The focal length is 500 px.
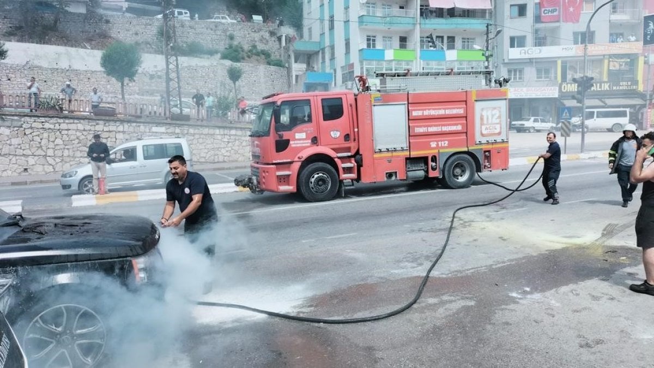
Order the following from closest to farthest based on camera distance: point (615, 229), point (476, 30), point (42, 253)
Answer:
point (42, 253) < point (615, 229) < point (476, 30)

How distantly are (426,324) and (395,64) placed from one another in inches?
1623

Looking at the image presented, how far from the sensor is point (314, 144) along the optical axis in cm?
1139

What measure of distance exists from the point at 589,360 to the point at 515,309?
1073 millimetres

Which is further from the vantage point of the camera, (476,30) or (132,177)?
(476,30)

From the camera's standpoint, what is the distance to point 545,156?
10234 millimetres

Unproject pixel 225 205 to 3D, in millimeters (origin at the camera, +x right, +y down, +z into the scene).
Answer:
(-2361, 509, 11742)

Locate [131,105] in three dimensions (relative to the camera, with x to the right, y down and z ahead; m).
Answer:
(-9.21, -3.70, 23.70)

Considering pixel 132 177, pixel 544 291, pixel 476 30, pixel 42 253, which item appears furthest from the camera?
pixel 476 30

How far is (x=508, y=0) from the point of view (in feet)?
172

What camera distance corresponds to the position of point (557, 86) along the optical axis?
49.8 metres

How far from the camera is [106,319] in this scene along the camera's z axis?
3771 mm

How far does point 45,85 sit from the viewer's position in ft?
128

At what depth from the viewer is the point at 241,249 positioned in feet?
24.7

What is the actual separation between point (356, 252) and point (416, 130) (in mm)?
5853

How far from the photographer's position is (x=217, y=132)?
25.0 m

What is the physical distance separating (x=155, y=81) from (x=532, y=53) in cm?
3666

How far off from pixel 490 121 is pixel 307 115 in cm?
494

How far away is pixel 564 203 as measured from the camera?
1057 cm

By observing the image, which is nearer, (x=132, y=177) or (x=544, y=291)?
(x=544, y=291)

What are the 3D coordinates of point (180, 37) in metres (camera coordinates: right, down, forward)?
(-15.10, -15.07, 51.69)

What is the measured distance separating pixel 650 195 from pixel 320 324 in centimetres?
358

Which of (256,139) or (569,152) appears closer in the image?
(256,139)
